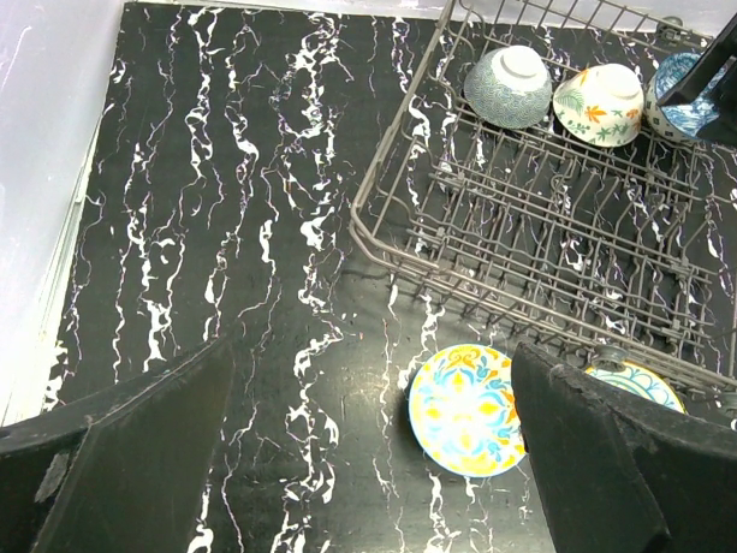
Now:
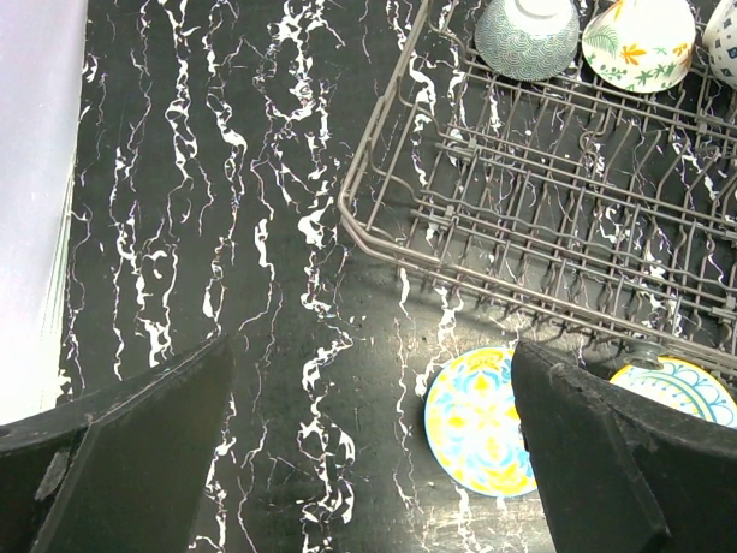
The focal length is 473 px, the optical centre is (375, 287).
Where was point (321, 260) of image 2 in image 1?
[319, 261]
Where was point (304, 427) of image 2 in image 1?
[292, 410]
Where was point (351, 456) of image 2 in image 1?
[335, 440]
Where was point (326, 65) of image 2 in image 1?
[336, 94]
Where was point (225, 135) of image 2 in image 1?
[239, 143]
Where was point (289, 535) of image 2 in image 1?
[270, 512]
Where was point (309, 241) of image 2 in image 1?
[310, 243]
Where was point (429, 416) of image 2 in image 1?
[413, 401]
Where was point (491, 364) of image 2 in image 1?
[468, 362]
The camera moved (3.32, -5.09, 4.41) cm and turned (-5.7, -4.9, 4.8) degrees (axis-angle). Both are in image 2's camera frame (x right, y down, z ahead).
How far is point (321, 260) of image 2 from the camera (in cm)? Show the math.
In image 1: (319, 261)
Lens distortion: small
Corrected for the turn = (319, 261) rotated by (5.7, 4.9, -4.8) degrees = (355, 217)
Disparity in y = 217 - 260 = -43 px
Pixels from centre = 217 - 287 = -70 px
Depth = (focal length · move down - pixels from centre · move ahead) / disparity = (473 · (-5.09) - (-70) · 4.41) / (-43) = (-2407.57 - (-308.7)) / (-43) = -2098.87 / (-43) = 48.8 cm
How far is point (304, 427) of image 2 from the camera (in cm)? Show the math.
In image 1: (292, 410)
Lens distortion: small
Corrected for the turn = (292, 410) rotated by (5.7, 4.9, -4.8) degrees = (343, 365)
Disparity in y = 365 - 427 = -62 px
Pixels from centre = 365 - 287 = 78 px
Depth = (focal length · move down - pixels from centre · move ahead) / disparity = (473 · (-5.09) - 78 · 4.41) / (-62) = (-2407.57 - 343.98) / (-62) = -2751.55 / (-62) = 44.4 cm
